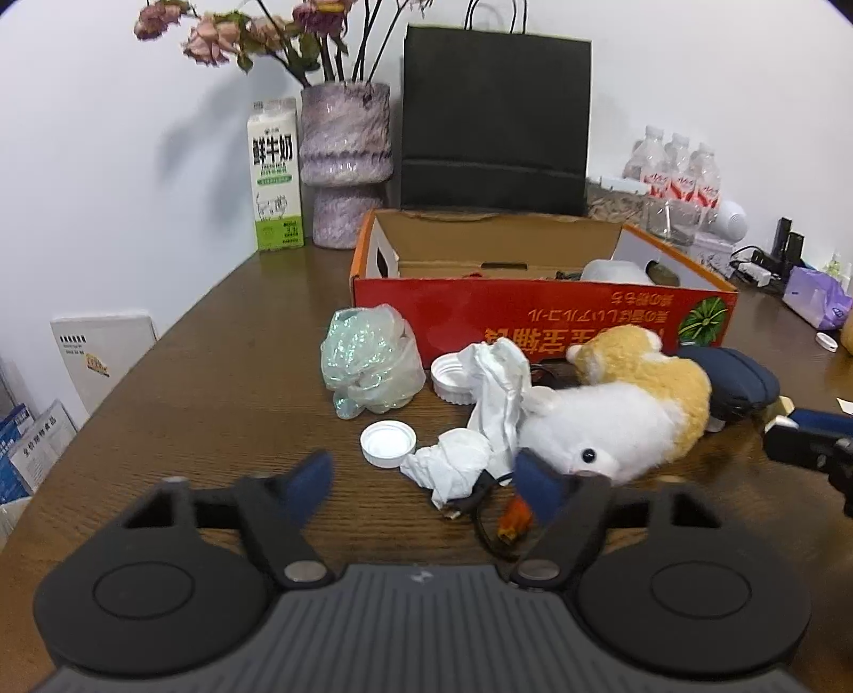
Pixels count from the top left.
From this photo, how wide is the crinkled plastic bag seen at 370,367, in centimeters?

5.8 cm

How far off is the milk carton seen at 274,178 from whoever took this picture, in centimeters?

51.5 cm

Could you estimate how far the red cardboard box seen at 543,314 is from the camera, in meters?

0.269 m

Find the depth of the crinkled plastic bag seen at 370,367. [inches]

8.6 in

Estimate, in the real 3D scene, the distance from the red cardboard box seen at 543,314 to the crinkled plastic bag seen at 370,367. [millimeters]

129 mm

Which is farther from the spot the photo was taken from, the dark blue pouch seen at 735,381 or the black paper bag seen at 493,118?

the black paper bag

